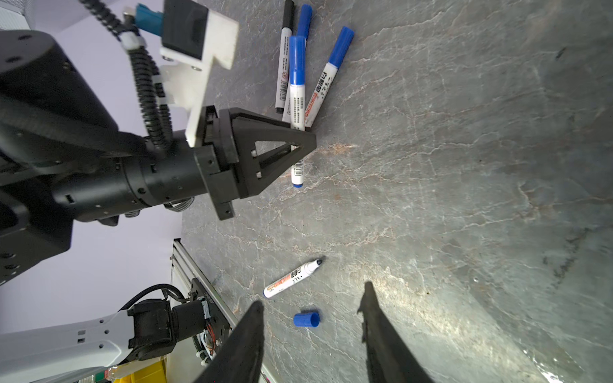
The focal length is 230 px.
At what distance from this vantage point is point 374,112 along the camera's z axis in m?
0.210

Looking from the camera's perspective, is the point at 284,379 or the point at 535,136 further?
the point at 284,379

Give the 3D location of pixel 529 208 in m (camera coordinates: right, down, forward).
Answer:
(0.134, 0.010, 0.133)

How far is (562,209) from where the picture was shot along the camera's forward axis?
123 mm

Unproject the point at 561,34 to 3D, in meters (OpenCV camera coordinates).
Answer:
(0.145, -0.084, 0.121)

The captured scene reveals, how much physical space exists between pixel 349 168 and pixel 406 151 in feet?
0.198

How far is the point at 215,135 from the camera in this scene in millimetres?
180

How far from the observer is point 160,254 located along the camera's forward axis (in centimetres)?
72.2

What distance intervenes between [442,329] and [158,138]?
9.76 inches

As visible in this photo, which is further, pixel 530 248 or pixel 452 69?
pixel 452 69

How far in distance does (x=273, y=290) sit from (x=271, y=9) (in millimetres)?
387

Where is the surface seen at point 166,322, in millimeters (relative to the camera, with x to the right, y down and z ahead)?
(-245, 215, 415)

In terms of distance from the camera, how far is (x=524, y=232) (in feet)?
0.441

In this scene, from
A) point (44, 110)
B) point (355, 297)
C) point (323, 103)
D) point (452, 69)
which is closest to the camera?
point (44, 110)

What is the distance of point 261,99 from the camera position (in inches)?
14.20

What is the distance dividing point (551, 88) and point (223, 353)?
201mm

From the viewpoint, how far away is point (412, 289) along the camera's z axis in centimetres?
18.4

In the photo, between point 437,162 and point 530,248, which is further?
point 437,162

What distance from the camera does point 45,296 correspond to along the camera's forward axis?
0.589 m

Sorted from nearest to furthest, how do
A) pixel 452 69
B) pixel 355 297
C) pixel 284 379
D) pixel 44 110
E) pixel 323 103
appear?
pixel 44 110 → pixel 452 69 → pixel 355 297 → pixel 323 103 → pixel 284 379

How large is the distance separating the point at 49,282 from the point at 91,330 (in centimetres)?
39.5

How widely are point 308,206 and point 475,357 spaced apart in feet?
0.617

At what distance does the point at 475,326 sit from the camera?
0.153m
